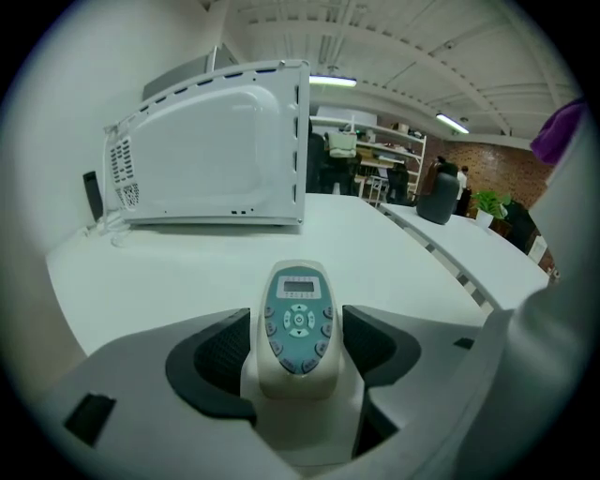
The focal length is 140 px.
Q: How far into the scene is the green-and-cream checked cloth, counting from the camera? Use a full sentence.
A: I don't see the green-and-cream checked cloth anywhere in the frame.
